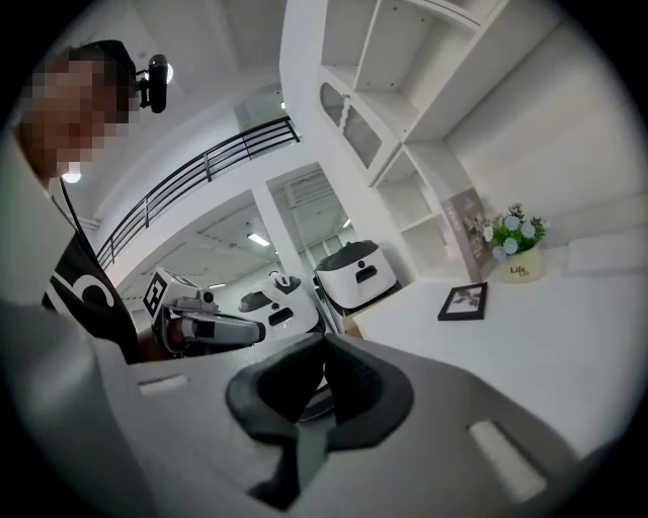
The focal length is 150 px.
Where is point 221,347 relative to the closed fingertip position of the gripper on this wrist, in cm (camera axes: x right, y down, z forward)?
(-10.8, 4.6, 3.0)

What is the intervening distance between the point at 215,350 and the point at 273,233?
1.792 meters

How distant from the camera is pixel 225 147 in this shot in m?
2.061

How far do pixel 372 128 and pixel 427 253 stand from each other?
0.614 m

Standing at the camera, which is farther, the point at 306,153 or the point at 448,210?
the point at 306,153

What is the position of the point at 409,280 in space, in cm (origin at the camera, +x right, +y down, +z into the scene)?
(70.5, 18.7, 117.4)

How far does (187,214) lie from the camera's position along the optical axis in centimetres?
175.6

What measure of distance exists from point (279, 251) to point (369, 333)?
1533 millimetres

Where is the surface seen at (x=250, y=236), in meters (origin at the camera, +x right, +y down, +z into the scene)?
(-1.591, -0.476, 3.067)

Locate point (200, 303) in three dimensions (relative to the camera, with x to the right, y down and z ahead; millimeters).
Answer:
(-181, 65, 182)

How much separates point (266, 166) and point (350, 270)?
1882 millimetres

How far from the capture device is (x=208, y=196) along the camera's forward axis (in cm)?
178.9

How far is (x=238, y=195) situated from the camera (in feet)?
6.058

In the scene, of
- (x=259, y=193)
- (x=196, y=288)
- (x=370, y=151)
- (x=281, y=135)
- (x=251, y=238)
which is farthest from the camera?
(x=251, y=238)

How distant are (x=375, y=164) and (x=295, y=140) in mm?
2352

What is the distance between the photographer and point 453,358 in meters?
0.204

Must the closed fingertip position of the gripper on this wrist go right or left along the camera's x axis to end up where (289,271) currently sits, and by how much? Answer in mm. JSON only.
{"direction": "left", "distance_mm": 417}

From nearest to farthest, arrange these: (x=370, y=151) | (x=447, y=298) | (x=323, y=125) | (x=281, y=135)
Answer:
(x=447, y=298)
(x=370, y=151)
(x=323, y=125)
(x=281, y=135)

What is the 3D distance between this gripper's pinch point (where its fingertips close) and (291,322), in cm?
97.7

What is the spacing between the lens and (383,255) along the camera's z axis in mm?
1154

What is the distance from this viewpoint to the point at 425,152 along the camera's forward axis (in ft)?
1.365

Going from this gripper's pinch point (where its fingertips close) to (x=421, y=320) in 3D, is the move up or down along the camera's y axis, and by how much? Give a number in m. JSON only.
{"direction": "down", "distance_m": 0.123}

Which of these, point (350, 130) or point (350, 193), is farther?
point (350, 193)

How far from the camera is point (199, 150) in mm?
2108

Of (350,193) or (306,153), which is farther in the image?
(306,153)

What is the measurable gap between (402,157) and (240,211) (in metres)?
2.848

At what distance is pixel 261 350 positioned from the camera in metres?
0.071
